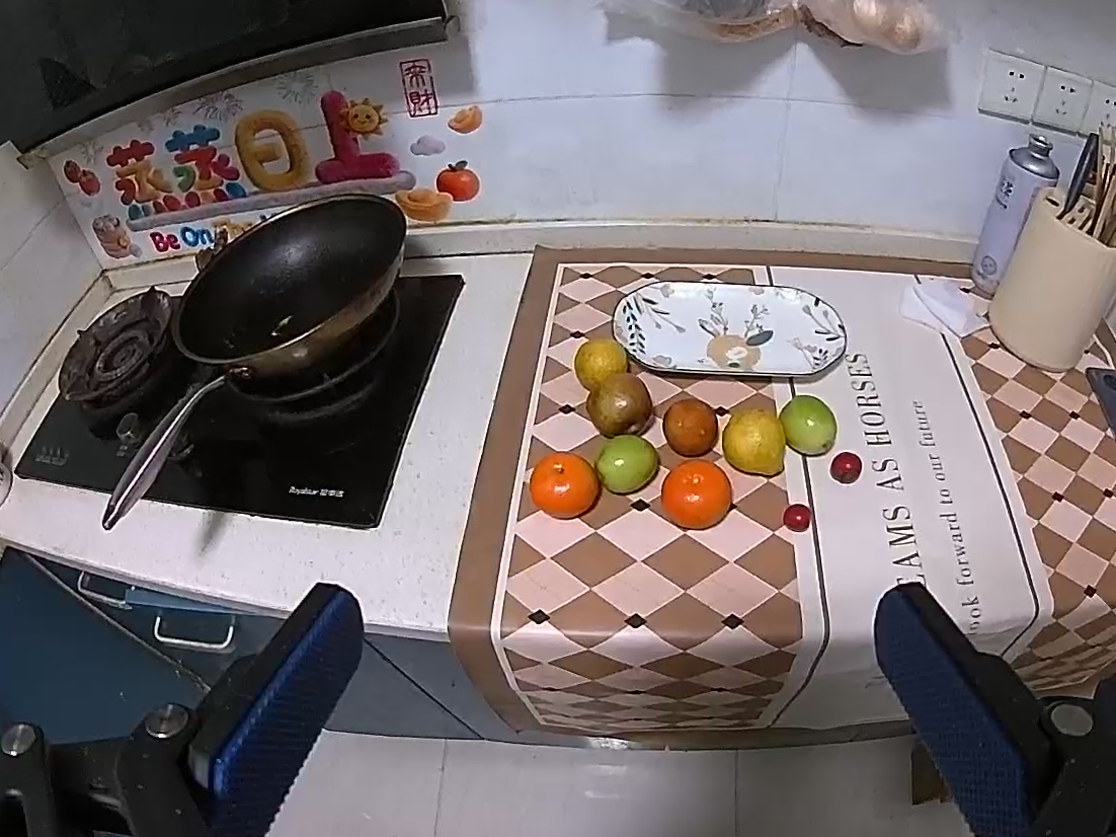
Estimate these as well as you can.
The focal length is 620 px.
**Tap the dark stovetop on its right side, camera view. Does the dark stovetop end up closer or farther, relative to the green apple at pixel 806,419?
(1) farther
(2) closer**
1

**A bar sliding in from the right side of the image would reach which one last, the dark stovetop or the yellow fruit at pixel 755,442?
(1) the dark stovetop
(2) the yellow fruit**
1

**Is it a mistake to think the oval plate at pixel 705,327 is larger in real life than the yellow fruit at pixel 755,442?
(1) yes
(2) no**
2

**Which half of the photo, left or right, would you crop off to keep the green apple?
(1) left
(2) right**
1

